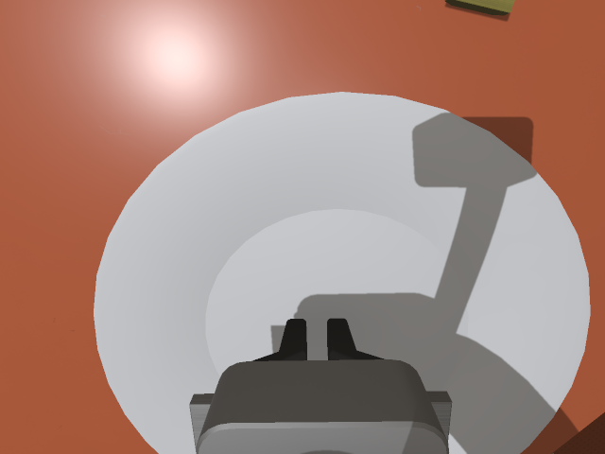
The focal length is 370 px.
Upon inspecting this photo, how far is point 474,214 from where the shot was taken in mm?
158

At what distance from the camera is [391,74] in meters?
0.15

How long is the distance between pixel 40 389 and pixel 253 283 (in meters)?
0.14

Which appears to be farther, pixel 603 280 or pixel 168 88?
pixel 603 280

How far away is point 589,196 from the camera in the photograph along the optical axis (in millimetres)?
166

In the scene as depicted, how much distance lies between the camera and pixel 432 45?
14.8cm

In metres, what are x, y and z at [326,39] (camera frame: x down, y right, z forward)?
(-0.075, 0.010, 0.148)

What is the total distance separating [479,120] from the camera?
0.514 feet

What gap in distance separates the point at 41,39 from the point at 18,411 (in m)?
0.20

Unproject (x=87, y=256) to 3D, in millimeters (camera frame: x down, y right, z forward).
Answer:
(15, -105, 180)

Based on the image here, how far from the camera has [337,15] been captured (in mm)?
146

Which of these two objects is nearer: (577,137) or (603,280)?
(577,137)

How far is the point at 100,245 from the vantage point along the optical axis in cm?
17.8

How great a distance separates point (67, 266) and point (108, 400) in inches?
3.24

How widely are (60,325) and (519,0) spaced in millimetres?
257

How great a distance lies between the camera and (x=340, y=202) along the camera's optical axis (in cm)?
16.4

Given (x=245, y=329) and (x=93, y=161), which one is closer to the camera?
(x=93, y=161)

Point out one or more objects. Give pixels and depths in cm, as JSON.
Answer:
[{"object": "plate", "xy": [355, 247], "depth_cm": 17.1}]
